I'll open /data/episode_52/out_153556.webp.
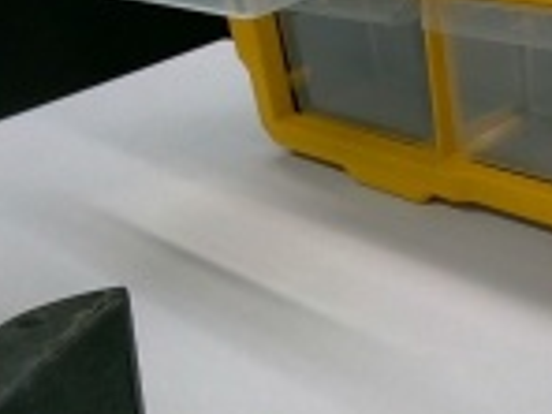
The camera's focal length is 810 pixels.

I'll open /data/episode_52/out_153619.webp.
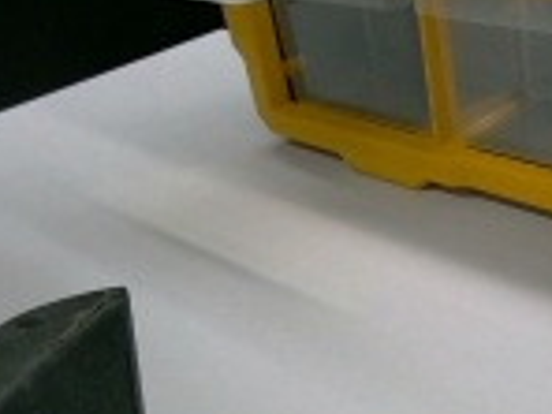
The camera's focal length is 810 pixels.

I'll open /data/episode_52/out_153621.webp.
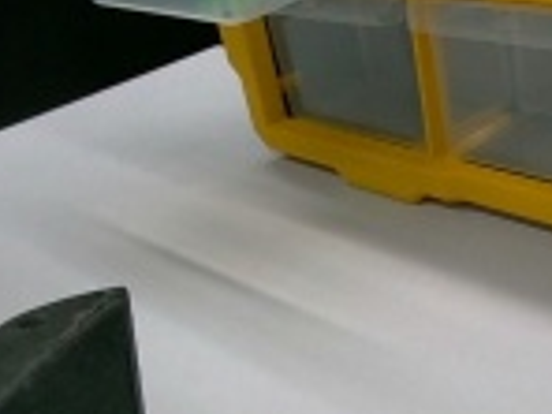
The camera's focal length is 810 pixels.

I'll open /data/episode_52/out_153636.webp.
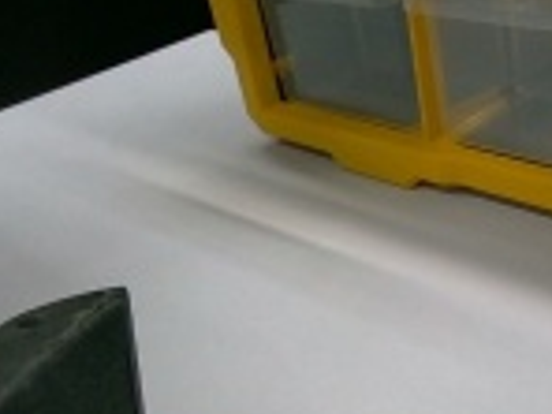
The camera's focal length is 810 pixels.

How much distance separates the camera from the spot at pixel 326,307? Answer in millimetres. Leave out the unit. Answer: 334
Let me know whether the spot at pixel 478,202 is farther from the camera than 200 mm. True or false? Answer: True
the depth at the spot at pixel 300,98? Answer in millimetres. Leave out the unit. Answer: 474
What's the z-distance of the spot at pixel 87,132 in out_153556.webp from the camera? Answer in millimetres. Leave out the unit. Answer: 602
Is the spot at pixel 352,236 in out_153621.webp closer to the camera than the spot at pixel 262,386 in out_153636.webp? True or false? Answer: False
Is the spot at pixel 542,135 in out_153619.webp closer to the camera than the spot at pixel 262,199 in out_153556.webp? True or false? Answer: True
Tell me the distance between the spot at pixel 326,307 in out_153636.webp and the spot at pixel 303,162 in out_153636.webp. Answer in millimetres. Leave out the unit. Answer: 148
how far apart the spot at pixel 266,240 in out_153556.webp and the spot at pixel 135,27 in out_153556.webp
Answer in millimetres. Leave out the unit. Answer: 1210
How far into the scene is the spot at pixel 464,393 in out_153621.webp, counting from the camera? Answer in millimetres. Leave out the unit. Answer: 278
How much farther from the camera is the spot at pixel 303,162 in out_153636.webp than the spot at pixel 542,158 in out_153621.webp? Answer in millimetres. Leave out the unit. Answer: 115
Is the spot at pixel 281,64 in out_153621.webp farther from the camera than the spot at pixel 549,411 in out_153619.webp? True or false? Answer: True
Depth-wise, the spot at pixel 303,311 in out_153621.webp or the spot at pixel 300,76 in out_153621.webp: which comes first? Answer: spot at pixel 303,311 in out_153621.webp
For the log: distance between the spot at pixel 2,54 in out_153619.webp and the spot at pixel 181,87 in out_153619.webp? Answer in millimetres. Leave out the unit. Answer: 794
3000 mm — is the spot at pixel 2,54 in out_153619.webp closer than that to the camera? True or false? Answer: True
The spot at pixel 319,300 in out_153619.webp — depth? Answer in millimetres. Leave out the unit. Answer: 343
